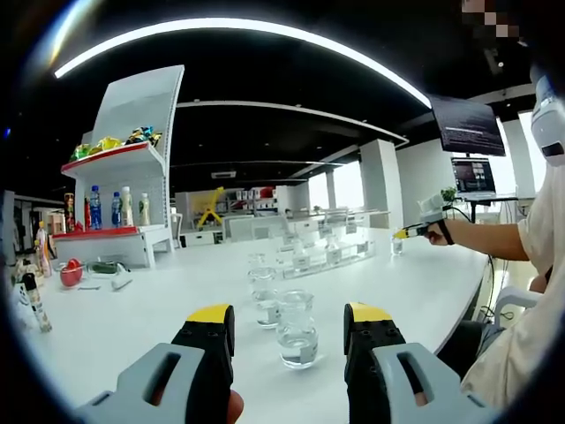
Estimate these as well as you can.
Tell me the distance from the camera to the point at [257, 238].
133 centimetres
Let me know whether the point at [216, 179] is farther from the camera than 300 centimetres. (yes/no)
yes
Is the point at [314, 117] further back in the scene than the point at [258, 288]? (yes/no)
yes
